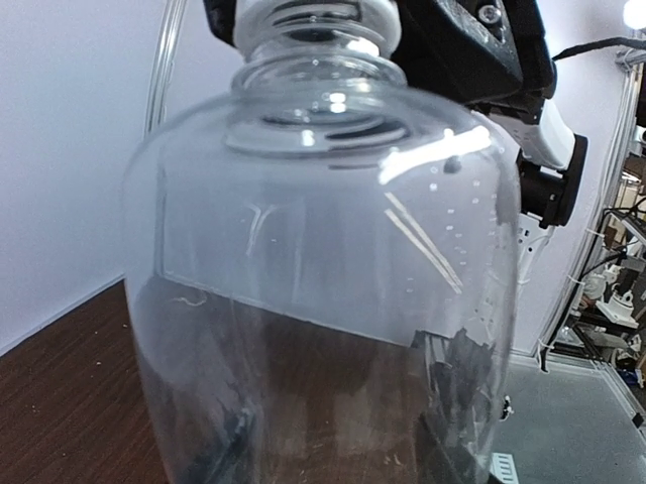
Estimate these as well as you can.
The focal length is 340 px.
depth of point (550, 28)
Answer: Somewhere near 48.7 cm.
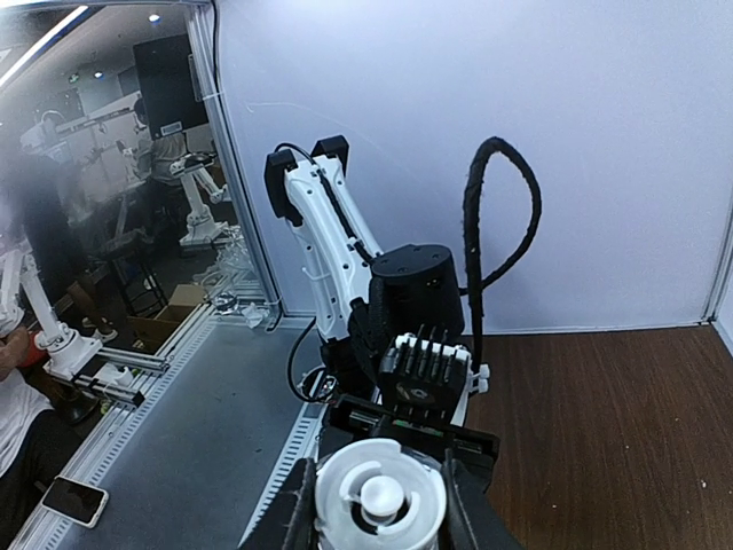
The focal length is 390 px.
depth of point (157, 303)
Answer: Somewhere near 244.2 cm.
